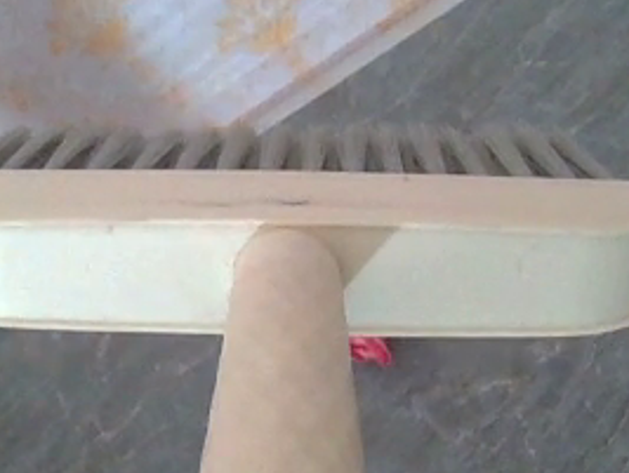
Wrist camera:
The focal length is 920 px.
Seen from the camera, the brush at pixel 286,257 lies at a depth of sixteen centimetres.
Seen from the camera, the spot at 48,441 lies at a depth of fifty-two centimetres.
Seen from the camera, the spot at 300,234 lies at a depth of seventeen centimetres.
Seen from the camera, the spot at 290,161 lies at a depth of twenty centimetres.
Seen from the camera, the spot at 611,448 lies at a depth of thirty-three centimetres.
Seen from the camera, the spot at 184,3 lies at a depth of fifty-three centimetres.
